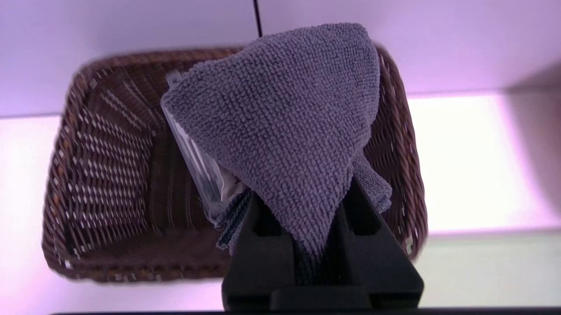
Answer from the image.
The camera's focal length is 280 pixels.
> How far does the camera sit from the gray cloth at <289, 109> (cm)?
8.6 cm.
> Distance of point <412, 58> from the lens (cm)?
31.6 cm.
> which is deeper point <55, 129> or point <151, 96>
Point <55, 129>.
> I'm trying to tell which is farther from the camera, point <495, 75> or point <538, 264>.
Point <495, 75>.
> Give me the depth of point <39, 282>. Give it in cm.
31.0 cm.
> What's the range from the camera to point <14, 63> (cm)?
30.5 cm.
